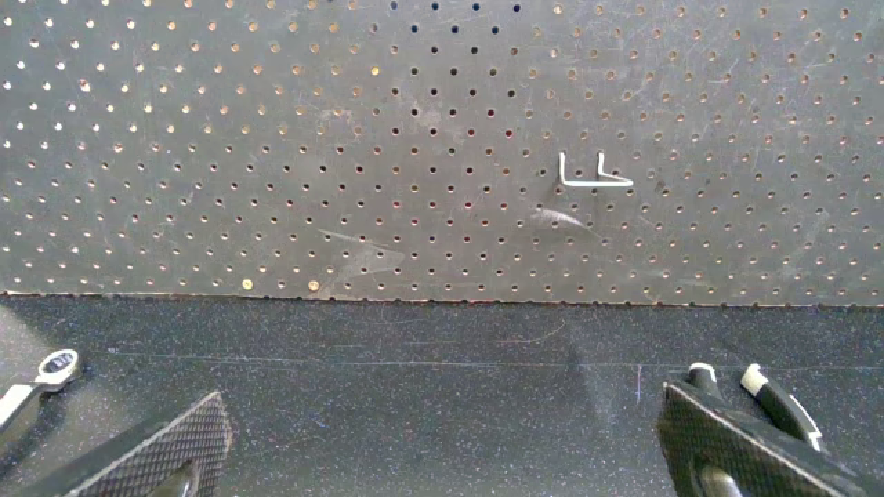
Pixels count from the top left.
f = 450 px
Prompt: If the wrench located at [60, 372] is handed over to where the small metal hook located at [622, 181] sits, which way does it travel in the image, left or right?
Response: Right

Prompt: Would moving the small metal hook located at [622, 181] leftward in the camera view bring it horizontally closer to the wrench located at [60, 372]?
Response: Yes

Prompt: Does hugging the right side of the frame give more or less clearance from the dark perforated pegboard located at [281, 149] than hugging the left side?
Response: More

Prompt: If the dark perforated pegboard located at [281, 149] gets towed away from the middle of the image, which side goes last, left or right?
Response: Right

